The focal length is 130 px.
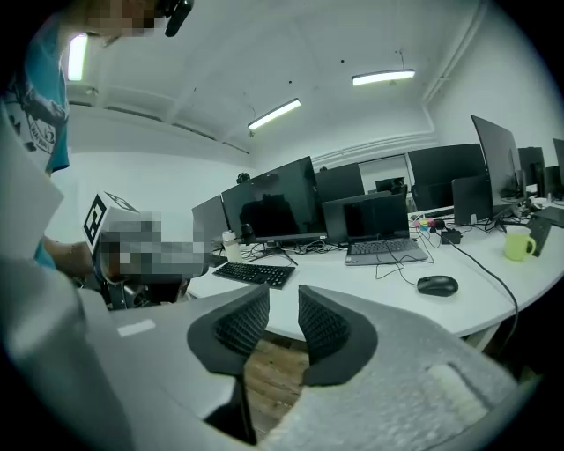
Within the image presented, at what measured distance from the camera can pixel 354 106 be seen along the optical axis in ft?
7.441

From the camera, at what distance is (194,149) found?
8.050 feet

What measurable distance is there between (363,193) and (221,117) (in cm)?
340.9

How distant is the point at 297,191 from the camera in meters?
0.572

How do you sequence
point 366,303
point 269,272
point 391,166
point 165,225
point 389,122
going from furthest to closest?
point 391,166 → point 389,122 → point 165,225 → point 269,272 → point 366,303

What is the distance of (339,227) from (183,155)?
314.0cm

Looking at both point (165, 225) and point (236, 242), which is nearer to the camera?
point (236, 242)

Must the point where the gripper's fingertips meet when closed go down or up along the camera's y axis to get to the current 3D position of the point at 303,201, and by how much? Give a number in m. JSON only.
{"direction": "up", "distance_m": 0.142}

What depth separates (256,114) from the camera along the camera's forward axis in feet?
8.611

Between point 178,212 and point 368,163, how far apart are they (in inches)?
168.92

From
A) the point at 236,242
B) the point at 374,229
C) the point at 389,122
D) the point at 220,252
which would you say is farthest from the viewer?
the point at 389,122

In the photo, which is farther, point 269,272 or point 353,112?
point 353,112

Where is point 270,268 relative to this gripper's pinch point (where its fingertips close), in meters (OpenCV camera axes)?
(-0.042, 0.148, 0.448)

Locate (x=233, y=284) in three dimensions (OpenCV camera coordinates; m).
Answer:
(-0.199, 0.265, 0.508)

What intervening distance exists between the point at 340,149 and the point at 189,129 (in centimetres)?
350.6

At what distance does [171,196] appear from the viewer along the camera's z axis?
1978 millimetres

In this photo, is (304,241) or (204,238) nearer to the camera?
(304,241)

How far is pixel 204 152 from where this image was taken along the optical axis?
266.1 cm

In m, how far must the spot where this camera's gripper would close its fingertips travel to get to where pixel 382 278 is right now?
0.401

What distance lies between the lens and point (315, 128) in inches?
112.44

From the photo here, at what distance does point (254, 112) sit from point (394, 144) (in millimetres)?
3291

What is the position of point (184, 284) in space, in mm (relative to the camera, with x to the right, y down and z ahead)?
(-140, 92, 157)

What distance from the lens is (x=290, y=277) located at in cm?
49.0

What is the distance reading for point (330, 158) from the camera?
292.6 centimetres

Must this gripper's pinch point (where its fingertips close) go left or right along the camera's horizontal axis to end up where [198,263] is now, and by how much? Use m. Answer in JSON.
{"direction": "left", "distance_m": 0.080}

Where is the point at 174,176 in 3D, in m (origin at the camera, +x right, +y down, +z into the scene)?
(-2.026, -0.851, 2.040)

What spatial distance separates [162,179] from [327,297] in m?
2.903
